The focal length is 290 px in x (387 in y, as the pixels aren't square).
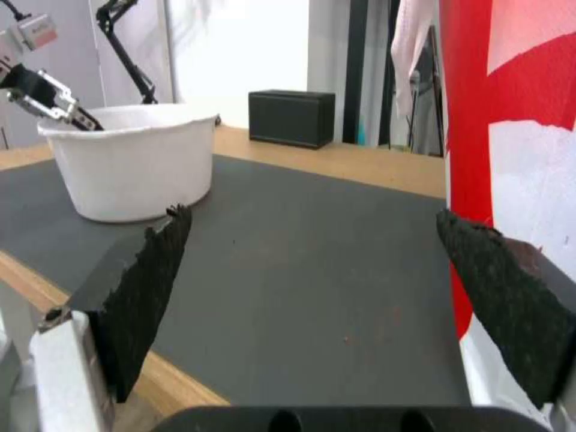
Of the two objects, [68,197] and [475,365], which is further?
[68,197]

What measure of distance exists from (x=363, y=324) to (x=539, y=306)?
182 millimetres

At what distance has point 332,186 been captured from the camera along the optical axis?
1.684 ft

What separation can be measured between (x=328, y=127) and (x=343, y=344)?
605mm

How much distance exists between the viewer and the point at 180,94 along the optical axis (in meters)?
1.084

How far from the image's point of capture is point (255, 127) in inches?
31.20

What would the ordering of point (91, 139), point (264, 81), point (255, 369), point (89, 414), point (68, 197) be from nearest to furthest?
1. point (89, 414)
2. point (255, 369)
3. point (91, 139)
4. point (68, 197)
5. point (264, 81)

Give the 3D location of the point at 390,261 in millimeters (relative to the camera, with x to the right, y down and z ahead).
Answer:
(113, 38, 327)

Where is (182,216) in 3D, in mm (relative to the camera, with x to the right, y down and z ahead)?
(-43, 0, 119)

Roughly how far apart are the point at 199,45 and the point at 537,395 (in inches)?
42.71

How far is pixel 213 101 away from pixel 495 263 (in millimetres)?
1021

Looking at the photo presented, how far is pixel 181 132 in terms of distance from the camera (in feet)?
1.200

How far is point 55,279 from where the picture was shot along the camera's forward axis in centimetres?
30.0

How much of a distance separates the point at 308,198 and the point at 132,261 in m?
0.397

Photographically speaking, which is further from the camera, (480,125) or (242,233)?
(242,233)

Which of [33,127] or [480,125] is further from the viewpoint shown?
[33,127]

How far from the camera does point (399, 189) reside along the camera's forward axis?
510 mm

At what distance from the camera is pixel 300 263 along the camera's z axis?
12.81 inches

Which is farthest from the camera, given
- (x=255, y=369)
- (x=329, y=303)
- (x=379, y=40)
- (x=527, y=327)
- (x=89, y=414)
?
(x=379, y=40)

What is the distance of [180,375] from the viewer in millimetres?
214

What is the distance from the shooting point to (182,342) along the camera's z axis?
0.236m

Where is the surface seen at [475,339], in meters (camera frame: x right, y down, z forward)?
(0.114, 0.056, 0.178)

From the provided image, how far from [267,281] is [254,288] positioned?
15mm
